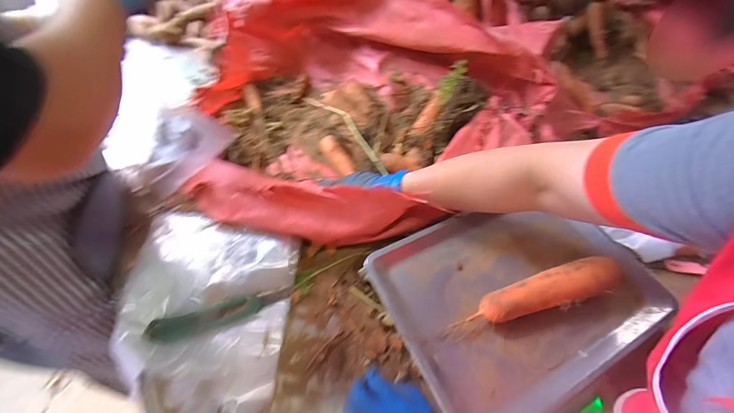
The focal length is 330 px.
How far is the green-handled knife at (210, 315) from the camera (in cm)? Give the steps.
Opposite edges: (144, 334), (291, 294)
Physical size across the view ≈ 21.5 cm
Size in the image = √((291 - 144)² + (334 - 294)²) = 152 px
Depth = focal length · physical size / size in the image = 330 · 21.5 / 152 = 46.7 cm
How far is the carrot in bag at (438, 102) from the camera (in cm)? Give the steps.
Opposite edges: (464, 60), (415, 136)
Physical size across the view ≈ 18.3 cm
Size in the image = √((464 - 415)² + (136 - 60)²) = 90 px
Depth = focal length · physical size / size in the image = 330 · 18.3 / 90 = 67.1 cm
